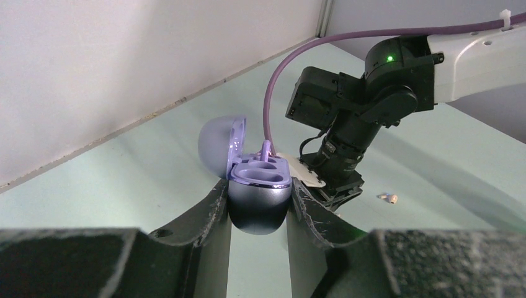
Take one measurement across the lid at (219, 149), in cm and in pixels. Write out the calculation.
Physical span ≈ 2.8 cm
Edge pixels: (216, 175), (225, 116)
Span in the image = √((225 − 216)² + (175 − 116)²) = 60 px
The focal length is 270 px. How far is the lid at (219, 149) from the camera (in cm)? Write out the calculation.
Depth = focal length × physical span ÷ span in the image = 270 × 2.8 ÷ 60 = 12.6 cm
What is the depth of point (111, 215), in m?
0.466
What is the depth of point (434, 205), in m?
0.512
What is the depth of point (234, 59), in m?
0.736
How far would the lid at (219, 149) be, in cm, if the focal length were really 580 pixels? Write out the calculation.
Depth = focal length × physical span ÷ span in the image = 580 × 2.8 ÷ 60 = 27.1 cm
